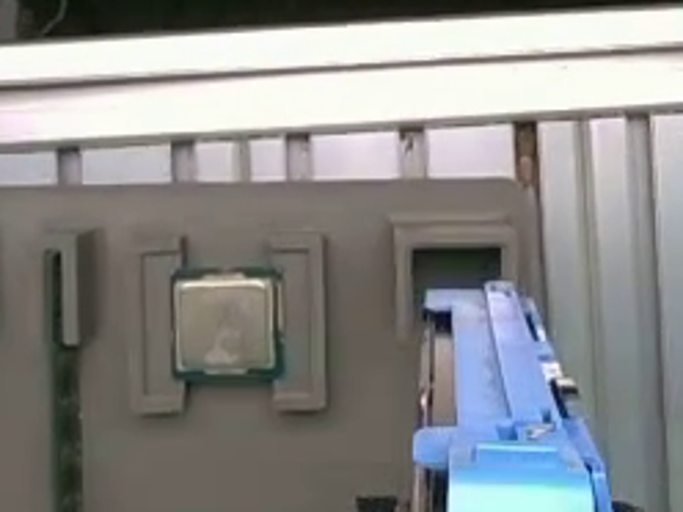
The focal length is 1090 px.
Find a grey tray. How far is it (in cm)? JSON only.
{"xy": [108, 472], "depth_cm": 37.1}
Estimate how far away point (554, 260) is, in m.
0.39
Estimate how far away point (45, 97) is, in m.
0.38
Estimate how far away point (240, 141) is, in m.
0.38
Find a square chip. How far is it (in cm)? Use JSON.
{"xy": [221, 326], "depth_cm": 36.2}
